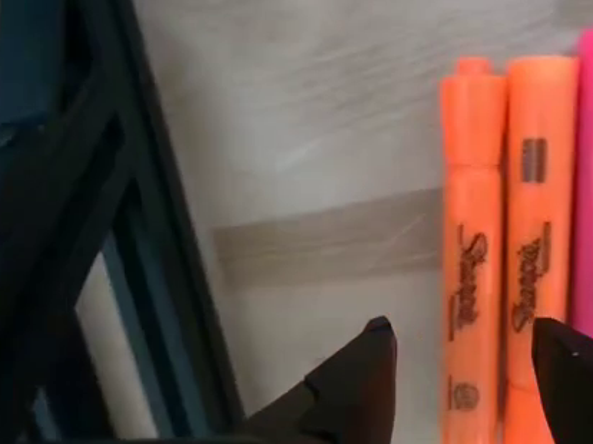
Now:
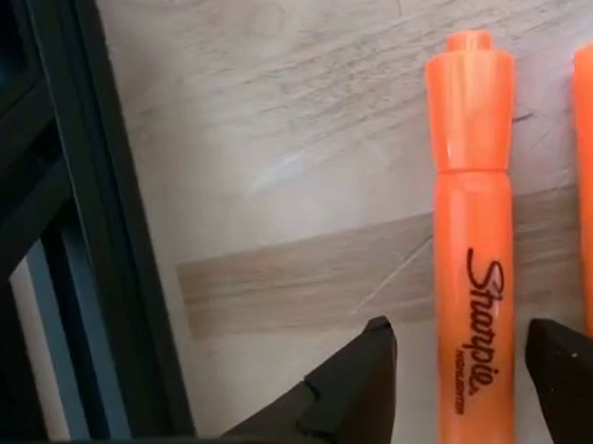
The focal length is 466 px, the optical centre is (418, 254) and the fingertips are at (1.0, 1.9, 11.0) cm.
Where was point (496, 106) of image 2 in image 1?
[491, 119]
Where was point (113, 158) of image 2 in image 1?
[160, 140]
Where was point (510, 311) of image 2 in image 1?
[493, 269]
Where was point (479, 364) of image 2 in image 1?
[464, 307]
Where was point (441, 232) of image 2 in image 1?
[449, 212]
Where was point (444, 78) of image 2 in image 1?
[454, 95]
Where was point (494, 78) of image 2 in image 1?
[491, 97]
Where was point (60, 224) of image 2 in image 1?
[125, 201]
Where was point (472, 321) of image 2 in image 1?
[461, 276]
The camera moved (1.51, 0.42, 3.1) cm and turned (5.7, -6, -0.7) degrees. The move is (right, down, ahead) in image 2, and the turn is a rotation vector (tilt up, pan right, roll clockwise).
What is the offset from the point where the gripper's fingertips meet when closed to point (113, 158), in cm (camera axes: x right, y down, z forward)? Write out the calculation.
Match in image 1: (160, 140)
Lens distortion: small
Corrected for the turn = (160, 140) rotated by (-5.7, 6, 0.7) degrees = (226, 190)
Disparity in x = 226 - 113 = 113 px
Pixels from centre = 226 - 418 = -192 px
Depth = (focal length × move right - pixels from centre × move ahead) / disparity = (466 × 1.51 - (-192) × 3.1) / 113 = (703.66 - (-595.2)) / 113 = 1298.86 / 113 = 11.5 cm
Right of the camera = (x - centre x) × depth / focal length = (113 - 418) × 11.5 / 466 = -7.5 cm
Down from the camera = (y - centre y) × depth / focal length = (158 - 254) × 11.5 / 466 = -2.4 cm
From the fingertips = (right, down, depth) - fingertips = (-7.5, -2.4, 11.5) - (1.0, 1.9, 11.0) = (-8.5, -4.3, 0.5) cm
Between the fingers? no
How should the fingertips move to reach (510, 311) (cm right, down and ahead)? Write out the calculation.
Match in image 1: (493, 269)
Lens distortion: small
Corrected for the turn = (493, 269) rotated by (-5.7, 6, 0.7) degrees = (545, 318)
Disparity in x = 545 - 510 = 35 px
Pixels from centre = 545 - 418 = 127 px
Depth = (focal length × move right - pixels from centre × move ahead) / disparity = (466 × 1.51 - 127 × 3.1) / 35 = (703.66 - 393.7) / 35 = 309.96 / 35 = 8.9 cm
Right of the camera = (x - centre x) × depth / focal length = (510 - 418) × 8.9 / 466 = 1.8 cm
Down from the camera = (y - centre y) × depth / focal length = (311 - 254) × 8.9 / 466 = 1.1 cm
From the fingertips = (right, down, depth) - fingertips = (1.8, 1.1, 8.9) - (1.0, 1.9, 11.0) = (0.8, -0.8, -2.1) cm
Between the fingers? maybe
